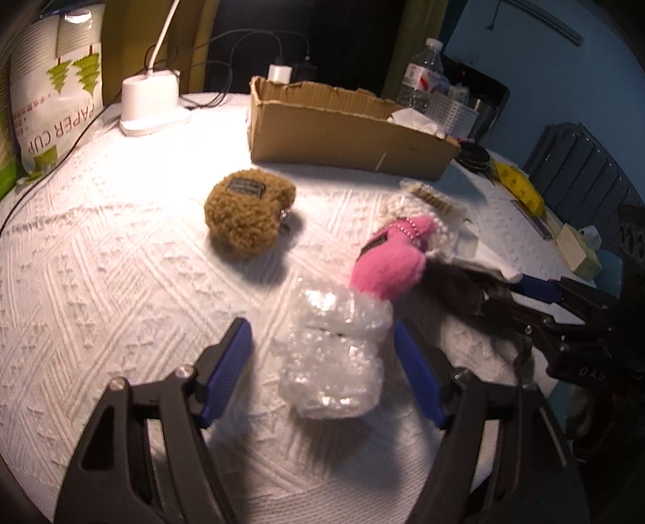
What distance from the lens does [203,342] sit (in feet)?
0.367

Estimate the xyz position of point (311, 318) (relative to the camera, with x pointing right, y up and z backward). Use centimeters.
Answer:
(-0.5, -2.4, -10.4)

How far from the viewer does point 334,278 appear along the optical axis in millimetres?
162

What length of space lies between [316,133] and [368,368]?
213mm

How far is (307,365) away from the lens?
0.086 m

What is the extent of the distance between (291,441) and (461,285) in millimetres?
144

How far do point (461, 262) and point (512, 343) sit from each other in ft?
0.324

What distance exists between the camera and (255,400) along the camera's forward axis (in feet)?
0.331

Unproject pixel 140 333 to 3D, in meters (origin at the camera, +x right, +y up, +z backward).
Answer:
(-0.096, -0.038, -0.102)

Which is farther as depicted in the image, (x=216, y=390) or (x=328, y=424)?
(x=328, y=424)

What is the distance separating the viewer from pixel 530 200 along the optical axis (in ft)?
1.207

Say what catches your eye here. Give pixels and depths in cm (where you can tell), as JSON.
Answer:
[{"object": "brown plush pouch", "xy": [247, 213], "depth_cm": 13.9}, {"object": "bench", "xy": [98, 249]}]

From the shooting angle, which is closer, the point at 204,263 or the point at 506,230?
the point at 204,263

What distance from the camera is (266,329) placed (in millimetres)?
127

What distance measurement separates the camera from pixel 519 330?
0.120m

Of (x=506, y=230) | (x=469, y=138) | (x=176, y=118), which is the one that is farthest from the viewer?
(x=469, y=138)

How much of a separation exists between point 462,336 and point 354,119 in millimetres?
212

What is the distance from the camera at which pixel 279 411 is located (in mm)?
100
